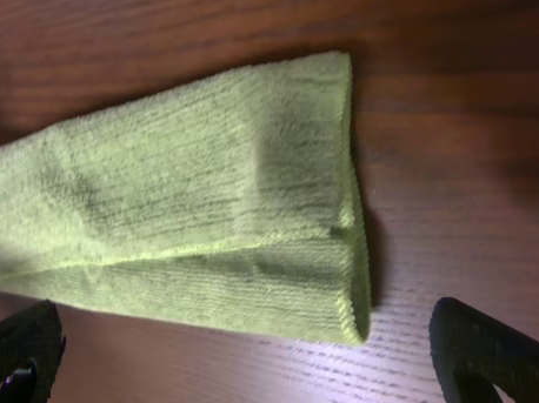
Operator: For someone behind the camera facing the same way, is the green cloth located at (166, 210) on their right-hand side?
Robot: No.
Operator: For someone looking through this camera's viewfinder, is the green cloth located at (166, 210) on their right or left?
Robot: Left.
